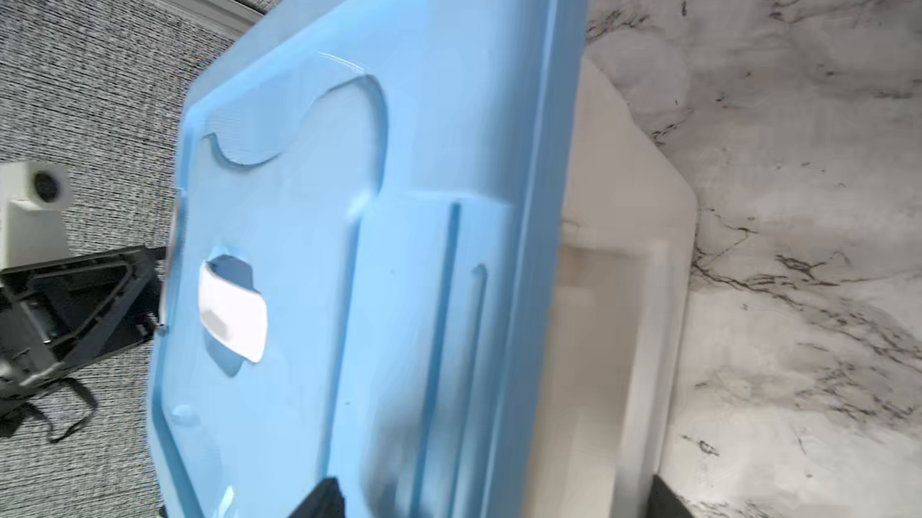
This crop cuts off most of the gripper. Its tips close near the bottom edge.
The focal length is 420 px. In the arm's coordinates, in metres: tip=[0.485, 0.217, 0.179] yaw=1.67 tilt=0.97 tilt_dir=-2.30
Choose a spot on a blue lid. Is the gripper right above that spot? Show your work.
Blue lid: at (375, 133)
Going straight down, the gripper lands at: (474, 504)
Error right in the picture: about -0.018 m
Error up in the picture: about 0.085 m
Picture right, in the arm's axes = (cos(yaw), sin(yaw)) = (cos(1.67), sin(1.67)) = (-0.099, 0.995)
Picture up, in the arm's axes = (-sin(yaw), cos(yaw)) = (-0.995, -0.099)
Move = error right * picture right + error up * picture up = -0.018 * (-0.099, 0.995) + 0.085 * (-0.995, -0.099) = (-0.083, -0.026) m
Goal = tip + move = (0.485, 0.217) + (-0.083, -0.026) = (0.402, 0.191) m
Distance to move = sqrt((-0.083)^2 + (-0.026)^2) = 0.087 m
Lined up (within 0.02 m)? 0.087 >= 0.02, so no
